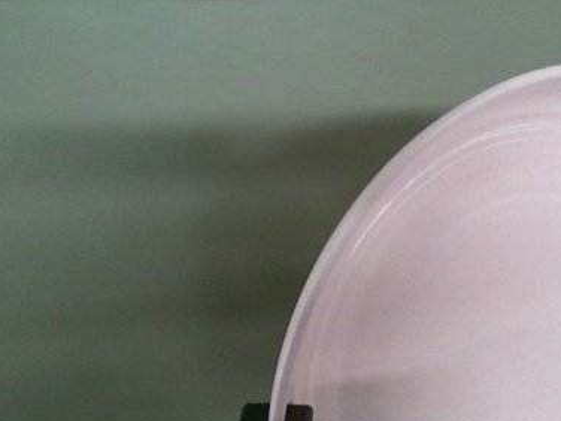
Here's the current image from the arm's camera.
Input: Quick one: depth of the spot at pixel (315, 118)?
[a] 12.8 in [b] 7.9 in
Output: a
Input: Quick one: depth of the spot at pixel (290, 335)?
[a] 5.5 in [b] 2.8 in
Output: a
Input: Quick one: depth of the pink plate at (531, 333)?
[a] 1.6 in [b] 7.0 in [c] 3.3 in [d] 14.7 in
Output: b
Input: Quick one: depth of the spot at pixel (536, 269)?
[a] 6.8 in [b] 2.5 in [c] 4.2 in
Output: a
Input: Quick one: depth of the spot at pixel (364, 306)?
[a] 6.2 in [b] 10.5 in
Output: a
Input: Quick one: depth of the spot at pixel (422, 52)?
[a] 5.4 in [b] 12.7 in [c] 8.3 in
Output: b
